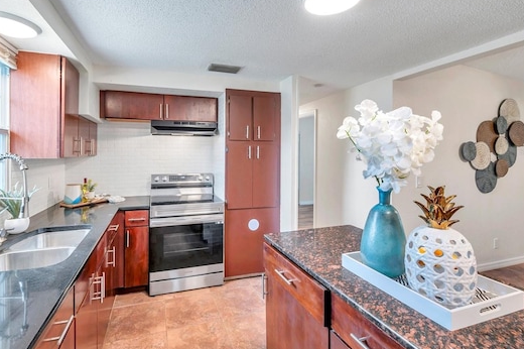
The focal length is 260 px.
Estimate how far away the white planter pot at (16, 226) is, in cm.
165.2
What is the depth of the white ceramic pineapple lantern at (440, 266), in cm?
83.6
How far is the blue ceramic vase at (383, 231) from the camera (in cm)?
107.5
